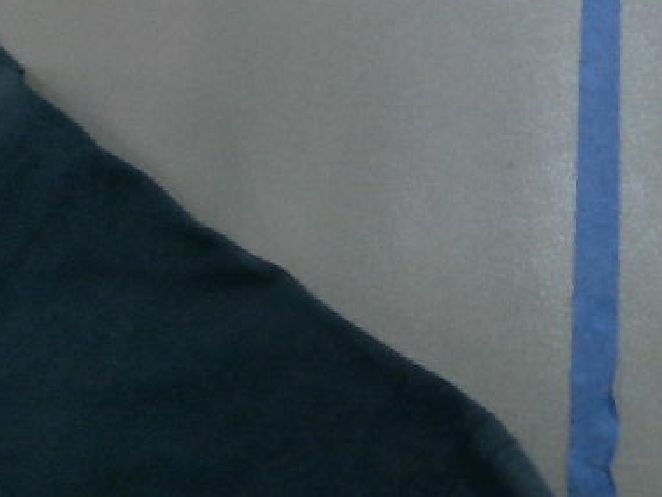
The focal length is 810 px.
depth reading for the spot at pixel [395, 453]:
172 mm
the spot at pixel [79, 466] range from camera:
181 mm
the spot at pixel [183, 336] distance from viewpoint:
188 mm
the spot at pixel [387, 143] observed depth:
199 mm
